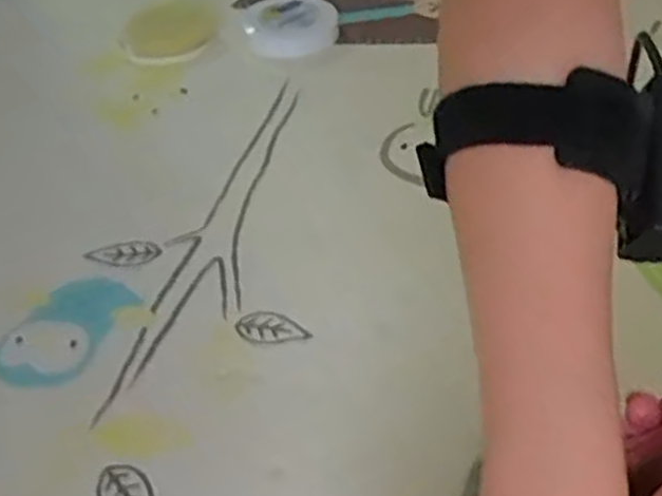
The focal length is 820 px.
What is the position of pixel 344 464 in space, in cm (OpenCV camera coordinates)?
(0.8, 12.3, 46.4)

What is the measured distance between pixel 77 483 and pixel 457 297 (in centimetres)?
26.3

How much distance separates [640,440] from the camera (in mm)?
293

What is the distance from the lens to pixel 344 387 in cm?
50.5

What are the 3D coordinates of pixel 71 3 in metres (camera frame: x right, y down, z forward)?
(-0.321, -0.302, 1.028)

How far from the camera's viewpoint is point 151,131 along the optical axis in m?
0.754

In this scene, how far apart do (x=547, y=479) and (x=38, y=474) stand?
0.320 metres

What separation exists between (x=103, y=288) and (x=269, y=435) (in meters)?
0.185

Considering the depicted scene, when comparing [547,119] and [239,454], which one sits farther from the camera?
[239,454]

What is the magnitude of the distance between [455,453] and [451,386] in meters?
0.048

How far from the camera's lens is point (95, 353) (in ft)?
1.802

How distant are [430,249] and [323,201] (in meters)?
0.107

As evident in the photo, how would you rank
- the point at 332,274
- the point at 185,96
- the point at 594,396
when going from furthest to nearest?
the point at 185,96
the point at 332,274
the point at 594,396

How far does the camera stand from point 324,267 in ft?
1.941

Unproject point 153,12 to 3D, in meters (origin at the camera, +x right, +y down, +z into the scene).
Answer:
(-0.186, -0.248, 0.870)

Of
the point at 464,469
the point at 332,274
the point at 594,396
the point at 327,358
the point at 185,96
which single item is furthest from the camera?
the point at 185,96

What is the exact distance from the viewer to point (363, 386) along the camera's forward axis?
50.4cm

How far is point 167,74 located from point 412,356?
439 mm

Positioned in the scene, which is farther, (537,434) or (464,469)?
(464,469)

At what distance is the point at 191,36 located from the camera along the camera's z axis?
2.808ft

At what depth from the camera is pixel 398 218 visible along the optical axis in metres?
0.627

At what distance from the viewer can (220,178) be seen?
73.4 centimetres

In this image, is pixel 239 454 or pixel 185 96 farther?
pixel 185 96
